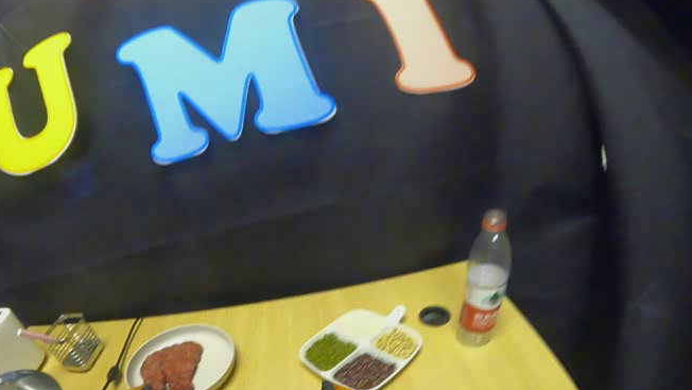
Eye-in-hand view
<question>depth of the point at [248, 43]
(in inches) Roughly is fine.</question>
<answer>Somewhere near 22 inches.</answer>
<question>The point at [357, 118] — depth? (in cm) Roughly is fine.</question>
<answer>The point at [357, 118] sits about 63 centimetres away.</answer>
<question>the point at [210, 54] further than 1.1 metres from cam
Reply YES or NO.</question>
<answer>NO</answer>
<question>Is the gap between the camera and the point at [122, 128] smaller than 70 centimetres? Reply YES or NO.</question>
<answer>YES</answer>
